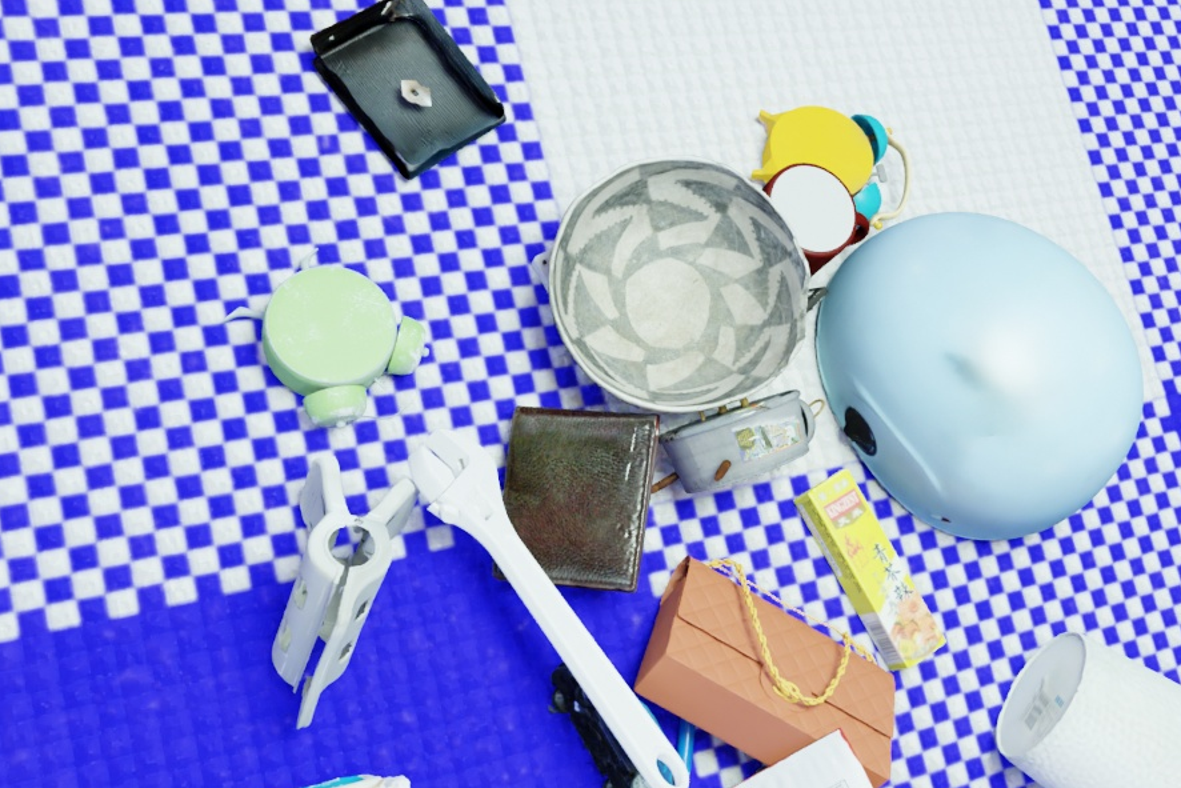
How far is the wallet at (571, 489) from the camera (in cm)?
80.9
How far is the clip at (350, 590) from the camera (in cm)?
71.8
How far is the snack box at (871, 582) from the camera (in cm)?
89.7
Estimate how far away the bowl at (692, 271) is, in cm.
84.9
